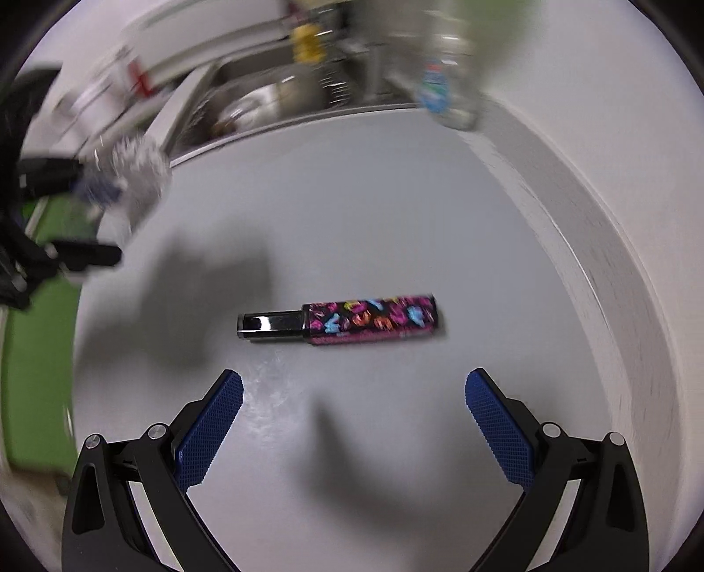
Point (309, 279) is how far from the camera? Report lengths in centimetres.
19.5 cm

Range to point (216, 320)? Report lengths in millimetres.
184 mm

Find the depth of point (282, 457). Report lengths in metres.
0.145 m

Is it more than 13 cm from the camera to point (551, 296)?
yes

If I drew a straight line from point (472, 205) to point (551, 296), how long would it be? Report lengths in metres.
0.109 m

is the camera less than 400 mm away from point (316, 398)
yes

